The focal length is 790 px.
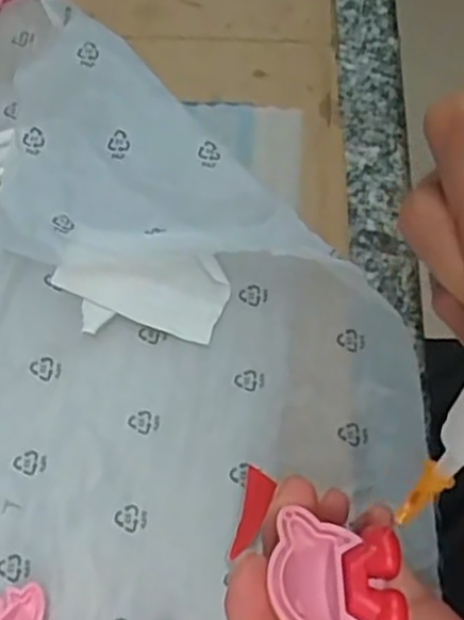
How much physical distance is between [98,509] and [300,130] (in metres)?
0.20

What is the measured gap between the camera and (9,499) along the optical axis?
29.9 centimetres

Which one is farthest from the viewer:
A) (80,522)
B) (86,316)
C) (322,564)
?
(86,316)

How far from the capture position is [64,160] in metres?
0.33

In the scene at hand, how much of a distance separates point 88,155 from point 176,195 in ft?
0.14

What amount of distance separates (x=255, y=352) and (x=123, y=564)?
96mm

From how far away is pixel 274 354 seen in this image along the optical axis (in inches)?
12.80

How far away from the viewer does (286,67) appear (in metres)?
0.39

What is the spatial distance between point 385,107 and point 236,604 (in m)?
0.27

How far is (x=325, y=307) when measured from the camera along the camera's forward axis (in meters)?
0.33

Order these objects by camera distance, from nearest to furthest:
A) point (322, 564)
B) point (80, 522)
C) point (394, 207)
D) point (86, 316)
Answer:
point (322, 564) → point (80, 522) → point (86, 316) → point (394, 207)

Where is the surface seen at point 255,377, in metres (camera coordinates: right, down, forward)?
(0.010, 0.027, 0.321)

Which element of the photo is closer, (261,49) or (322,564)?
(322,564)

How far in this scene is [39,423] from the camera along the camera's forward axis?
30.9 cm

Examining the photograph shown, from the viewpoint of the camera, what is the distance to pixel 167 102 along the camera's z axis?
0.34 metres

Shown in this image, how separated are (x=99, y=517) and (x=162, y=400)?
5.1 centimetres

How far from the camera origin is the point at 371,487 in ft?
1.00

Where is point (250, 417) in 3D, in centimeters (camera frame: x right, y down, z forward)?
(0.7, 4.2, 31.3)

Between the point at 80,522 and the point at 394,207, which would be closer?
the point at 80,522

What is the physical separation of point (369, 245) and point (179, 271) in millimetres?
89

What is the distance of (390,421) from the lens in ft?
1.03

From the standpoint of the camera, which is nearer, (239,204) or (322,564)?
(322,564)

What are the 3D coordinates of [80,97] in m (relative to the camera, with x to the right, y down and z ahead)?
(-0.065, -0.092, 0.339)
